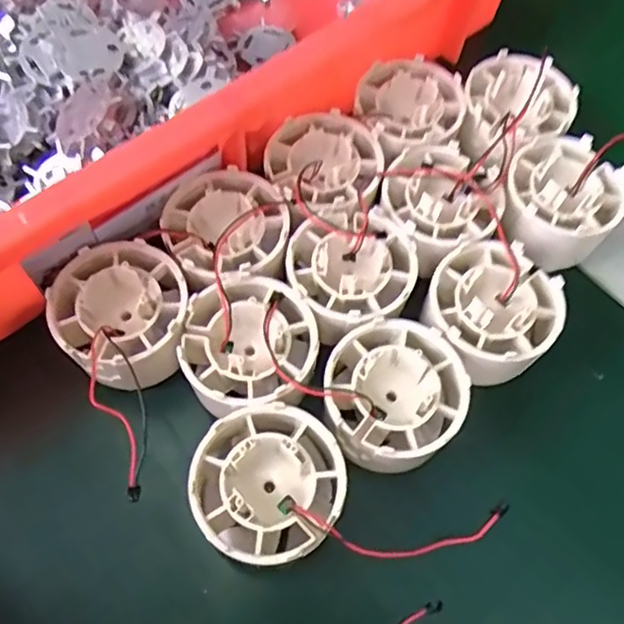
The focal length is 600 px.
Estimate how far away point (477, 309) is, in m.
0.228
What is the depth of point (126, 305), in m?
0.222
